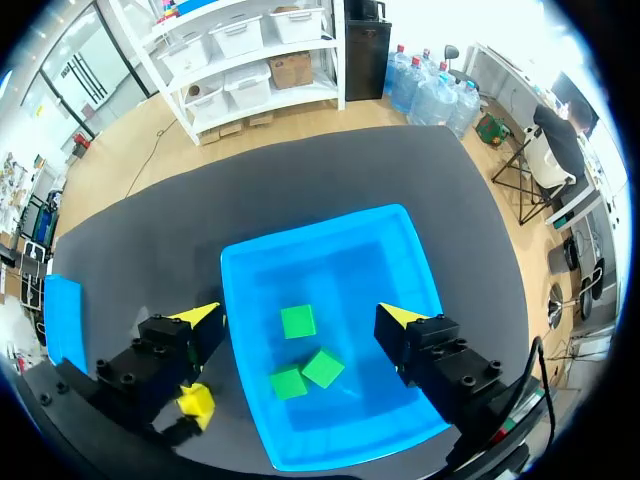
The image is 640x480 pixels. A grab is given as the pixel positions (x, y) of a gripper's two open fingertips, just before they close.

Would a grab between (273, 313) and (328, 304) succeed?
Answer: Yes

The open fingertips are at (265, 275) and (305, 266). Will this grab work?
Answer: No

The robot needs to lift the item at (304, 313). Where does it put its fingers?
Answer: [[279, 323], [326, 315]]

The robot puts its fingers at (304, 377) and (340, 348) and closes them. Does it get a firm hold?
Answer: No

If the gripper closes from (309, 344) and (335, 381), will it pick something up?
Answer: Yes

